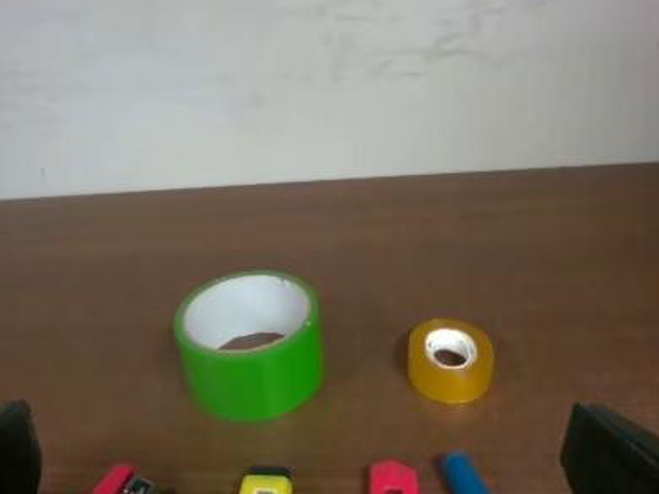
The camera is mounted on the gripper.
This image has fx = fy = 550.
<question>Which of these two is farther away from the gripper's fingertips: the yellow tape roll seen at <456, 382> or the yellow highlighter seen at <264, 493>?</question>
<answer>The yellow tape roll</answer>
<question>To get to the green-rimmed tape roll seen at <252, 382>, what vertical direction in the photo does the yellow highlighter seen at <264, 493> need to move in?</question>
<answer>Up</answer>
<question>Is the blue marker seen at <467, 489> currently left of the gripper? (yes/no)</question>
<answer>No</answer>
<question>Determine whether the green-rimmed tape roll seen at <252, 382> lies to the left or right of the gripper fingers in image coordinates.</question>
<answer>Left</answer>
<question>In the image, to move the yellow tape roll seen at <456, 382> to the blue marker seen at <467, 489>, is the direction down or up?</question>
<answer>Down</answer>
